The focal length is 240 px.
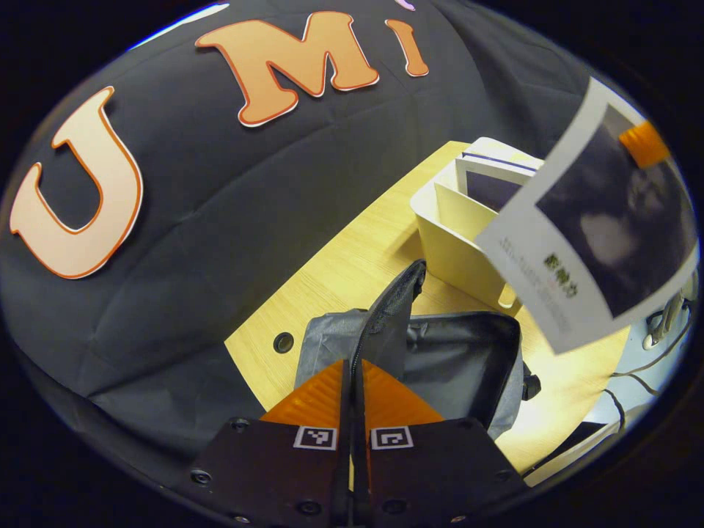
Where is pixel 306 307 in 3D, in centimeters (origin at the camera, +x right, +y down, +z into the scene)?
(-10.3, 11.3, 51.9)

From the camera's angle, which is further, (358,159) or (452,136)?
(452,136)

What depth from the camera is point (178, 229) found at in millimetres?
301

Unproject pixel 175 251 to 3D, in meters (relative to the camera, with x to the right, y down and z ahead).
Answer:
(-0.297, -0.027, 0.314)

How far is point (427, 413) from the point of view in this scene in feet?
0.256

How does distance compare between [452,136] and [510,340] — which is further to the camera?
[452,136]

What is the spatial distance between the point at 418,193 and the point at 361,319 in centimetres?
27.4

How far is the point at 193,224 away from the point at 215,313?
241mm

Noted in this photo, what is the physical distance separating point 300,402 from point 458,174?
1.449 ft

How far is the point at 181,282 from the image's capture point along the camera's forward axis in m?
0.347

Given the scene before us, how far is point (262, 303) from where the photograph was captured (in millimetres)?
553

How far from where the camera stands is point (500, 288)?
320 mm

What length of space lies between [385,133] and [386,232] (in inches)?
12.35

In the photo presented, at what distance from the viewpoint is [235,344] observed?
0.504 m

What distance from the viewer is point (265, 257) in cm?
48.6

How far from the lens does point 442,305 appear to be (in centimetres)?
43.1

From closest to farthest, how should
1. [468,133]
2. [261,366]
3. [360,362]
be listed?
[360,362]
[261,366]
[468,133]

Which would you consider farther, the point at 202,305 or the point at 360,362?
the point at 202,305

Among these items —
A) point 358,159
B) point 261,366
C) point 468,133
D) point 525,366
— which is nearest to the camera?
point 525,366

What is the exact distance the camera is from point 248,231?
1.371ft

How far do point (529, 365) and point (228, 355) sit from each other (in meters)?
0.678

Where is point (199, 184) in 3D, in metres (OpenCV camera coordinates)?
(-0.238, -0.145, 0.293)

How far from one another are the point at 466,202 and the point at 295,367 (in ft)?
1.607
